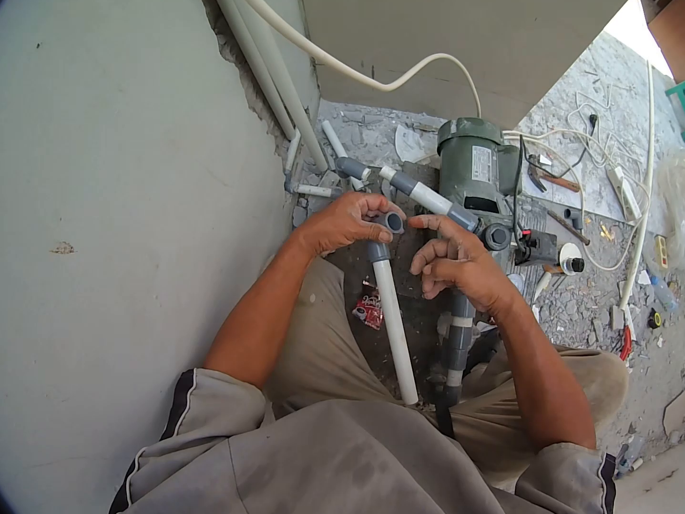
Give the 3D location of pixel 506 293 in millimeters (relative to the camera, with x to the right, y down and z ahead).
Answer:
(195, 45, 310)

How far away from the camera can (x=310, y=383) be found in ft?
1.563

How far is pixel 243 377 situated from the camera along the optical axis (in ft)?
1.093

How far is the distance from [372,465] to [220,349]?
23.4 cm

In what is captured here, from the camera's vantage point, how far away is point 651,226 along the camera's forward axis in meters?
0.643

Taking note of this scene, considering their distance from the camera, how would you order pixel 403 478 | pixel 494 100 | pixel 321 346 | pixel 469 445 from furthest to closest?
pixel 494 100 → pixel 321 346 → pixel 469 445 → pixel 403 478

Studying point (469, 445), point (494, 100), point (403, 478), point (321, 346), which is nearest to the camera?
point (403, 478)

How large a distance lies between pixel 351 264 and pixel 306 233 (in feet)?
1.325

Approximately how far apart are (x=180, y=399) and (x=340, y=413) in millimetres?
196

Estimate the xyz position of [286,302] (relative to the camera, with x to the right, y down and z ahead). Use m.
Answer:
(-0.075, 0.062, 0.389)

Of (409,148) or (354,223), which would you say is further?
(409,148)

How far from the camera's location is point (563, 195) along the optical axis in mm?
724

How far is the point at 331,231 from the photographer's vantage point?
40.2 cm

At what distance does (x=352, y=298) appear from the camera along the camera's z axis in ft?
2.528

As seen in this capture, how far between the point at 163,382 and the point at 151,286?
0.123 metres

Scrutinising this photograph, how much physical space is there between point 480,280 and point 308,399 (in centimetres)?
34.7

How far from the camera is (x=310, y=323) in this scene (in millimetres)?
519

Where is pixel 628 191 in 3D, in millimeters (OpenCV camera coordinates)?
(976, -223, 625)

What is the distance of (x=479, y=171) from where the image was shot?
520 mm

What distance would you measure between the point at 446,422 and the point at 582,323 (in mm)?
637

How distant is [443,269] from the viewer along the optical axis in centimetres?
33.2

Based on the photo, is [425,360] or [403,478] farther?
[425,360]

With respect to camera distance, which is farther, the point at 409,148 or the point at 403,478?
the point at 409,148
